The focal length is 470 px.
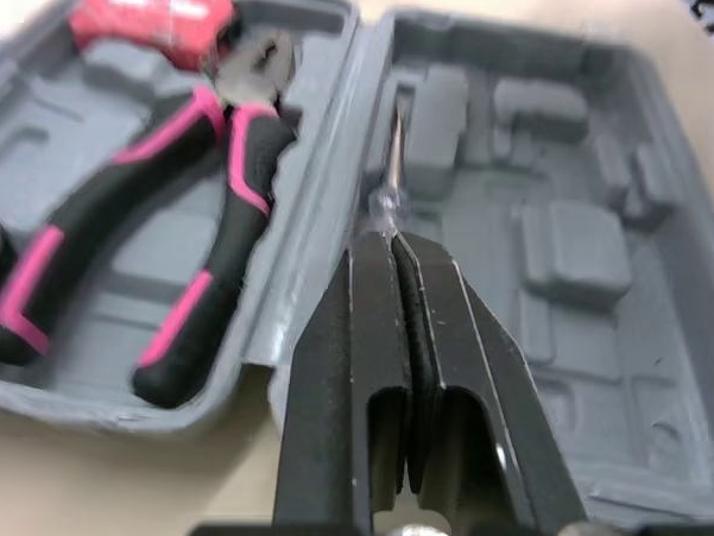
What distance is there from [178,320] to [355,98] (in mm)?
101

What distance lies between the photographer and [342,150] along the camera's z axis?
0.480 feet

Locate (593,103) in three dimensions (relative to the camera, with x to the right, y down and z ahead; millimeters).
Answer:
(100, -69, 192)

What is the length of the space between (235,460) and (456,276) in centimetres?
6.7

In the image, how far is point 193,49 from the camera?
17.6 cm

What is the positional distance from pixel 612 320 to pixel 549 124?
85 millimetres

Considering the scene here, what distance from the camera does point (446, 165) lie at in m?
0.149

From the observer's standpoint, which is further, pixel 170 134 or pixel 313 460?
pixel 170 134

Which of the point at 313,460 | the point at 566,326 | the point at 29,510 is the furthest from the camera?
the point at 566,326

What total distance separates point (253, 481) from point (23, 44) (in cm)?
17.6

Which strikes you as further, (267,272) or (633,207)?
(633,207)

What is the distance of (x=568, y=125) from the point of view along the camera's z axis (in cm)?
17.5

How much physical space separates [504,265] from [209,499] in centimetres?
9.5

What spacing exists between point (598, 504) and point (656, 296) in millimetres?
67

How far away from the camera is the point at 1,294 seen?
11.0 cm

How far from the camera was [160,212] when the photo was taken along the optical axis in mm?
140

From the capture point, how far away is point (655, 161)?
16.4 centimetres

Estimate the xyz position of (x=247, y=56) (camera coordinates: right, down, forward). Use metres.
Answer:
(-0.043, -0.083, 0.183)

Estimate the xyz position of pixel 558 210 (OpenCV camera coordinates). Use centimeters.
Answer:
(6.2, -1.8, 14.1)

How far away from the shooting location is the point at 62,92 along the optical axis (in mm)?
175

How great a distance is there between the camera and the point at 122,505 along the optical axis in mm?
99

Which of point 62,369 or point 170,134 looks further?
point 170,134

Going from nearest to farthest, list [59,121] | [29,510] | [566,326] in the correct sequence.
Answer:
[29,510] → [566,326] → [59,121]
